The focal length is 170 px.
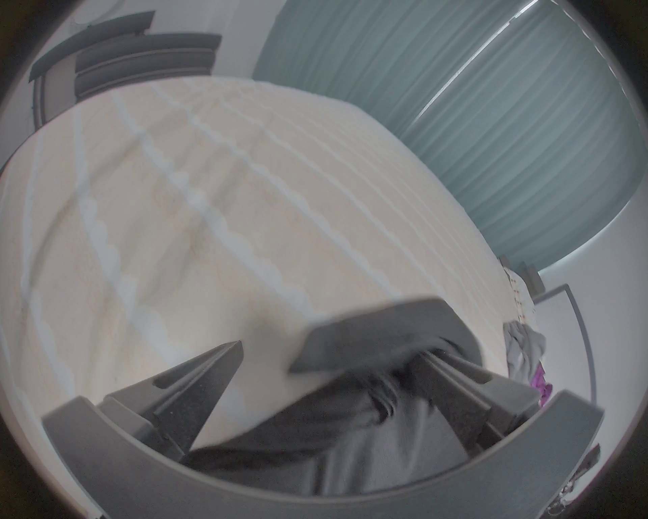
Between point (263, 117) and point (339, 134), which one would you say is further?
point (339, 134)

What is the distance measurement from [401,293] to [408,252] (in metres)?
0.07

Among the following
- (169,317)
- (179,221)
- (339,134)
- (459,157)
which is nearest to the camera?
(169,317)

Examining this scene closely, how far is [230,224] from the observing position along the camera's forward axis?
0.392 ft

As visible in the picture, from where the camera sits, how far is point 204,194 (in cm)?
11.9

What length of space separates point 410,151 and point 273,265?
1.07 meters

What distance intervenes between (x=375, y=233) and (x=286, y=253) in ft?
0.39

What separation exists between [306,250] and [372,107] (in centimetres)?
142.6

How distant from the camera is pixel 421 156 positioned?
1.05 m

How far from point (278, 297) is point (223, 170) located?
0.13 m

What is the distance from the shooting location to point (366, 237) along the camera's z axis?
0.629 ft

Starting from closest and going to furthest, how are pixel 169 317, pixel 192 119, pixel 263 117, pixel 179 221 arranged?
pixel 169 317 < pixel 179 221 < pixel 192 119 < pixel 263 117

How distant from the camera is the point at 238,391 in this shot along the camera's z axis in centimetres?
7.5

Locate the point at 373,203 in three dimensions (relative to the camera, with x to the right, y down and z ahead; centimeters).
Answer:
(7.1, -8.1, 23.9)

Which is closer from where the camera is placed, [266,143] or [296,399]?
[296,399]

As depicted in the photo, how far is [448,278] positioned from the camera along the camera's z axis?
0.847 feet

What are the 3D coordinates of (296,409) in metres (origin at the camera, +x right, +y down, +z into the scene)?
(-0.016, 0.090, 0.084)

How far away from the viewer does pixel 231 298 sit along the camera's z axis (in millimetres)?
98

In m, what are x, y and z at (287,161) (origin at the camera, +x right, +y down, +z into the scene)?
(-0.044, -0.118, 0.192)

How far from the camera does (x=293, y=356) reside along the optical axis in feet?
0.33

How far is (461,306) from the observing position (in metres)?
0.24

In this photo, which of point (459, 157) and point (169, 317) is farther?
point (459, 157)

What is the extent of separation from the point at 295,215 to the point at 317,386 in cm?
13.7
